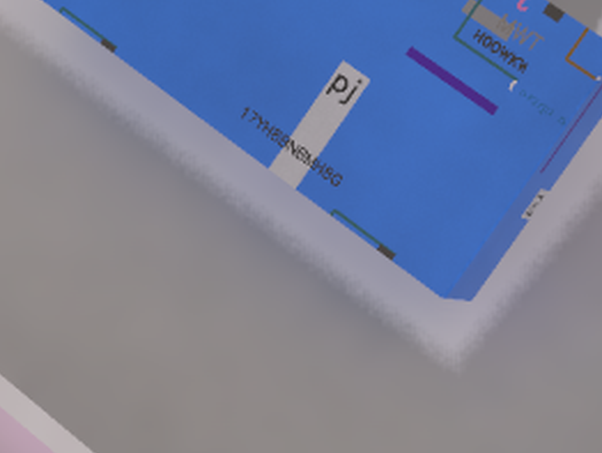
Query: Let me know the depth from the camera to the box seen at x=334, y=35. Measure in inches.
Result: 24.9 in
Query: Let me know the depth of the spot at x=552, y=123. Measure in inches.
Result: 24.0 in
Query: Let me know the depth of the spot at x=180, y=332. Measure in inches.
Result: 25.7 in
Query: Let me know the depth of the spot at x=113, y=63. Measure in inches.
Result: 27.2 in
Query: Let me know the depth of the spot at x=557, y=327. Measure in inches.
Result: 25.5 in
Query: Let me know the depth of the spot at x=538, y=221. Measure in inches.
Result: 26.1 in
